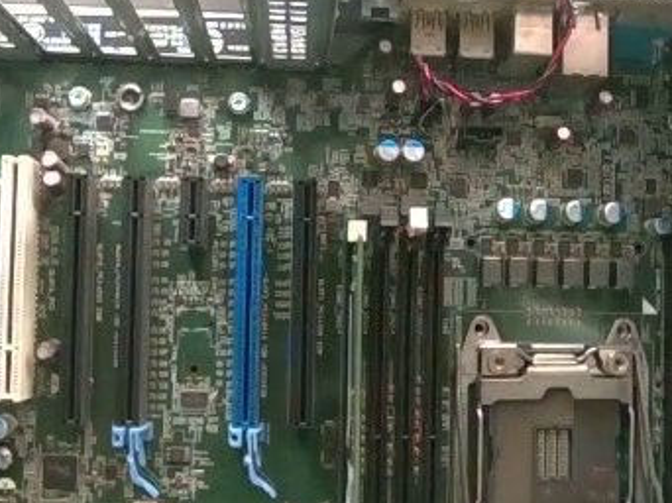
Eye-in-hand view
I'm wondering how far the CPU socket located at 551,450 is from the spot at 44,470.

About 187 mm

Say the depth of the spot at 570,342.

About 293 mm

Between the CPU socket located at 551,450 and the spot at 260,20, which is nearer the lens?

The spot at 260,20

